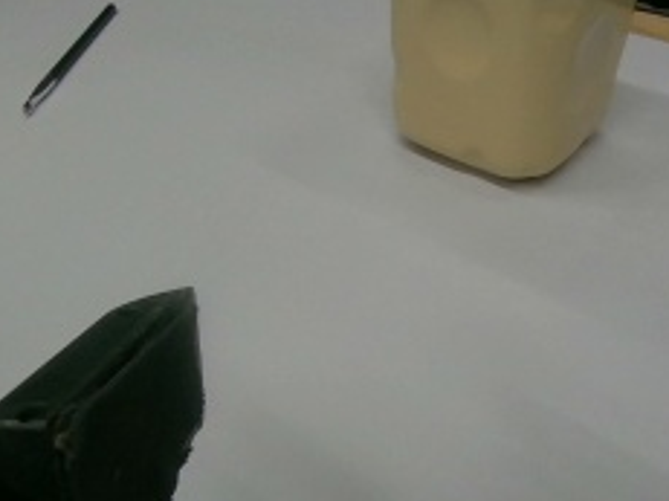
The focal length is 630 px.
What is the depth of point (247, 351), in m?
0.208
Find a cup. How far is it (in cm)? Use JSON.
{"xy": [516, 47], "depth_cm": 22.7}
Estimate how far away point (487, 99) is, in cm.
24.6
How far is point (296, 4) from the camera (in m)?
0.437
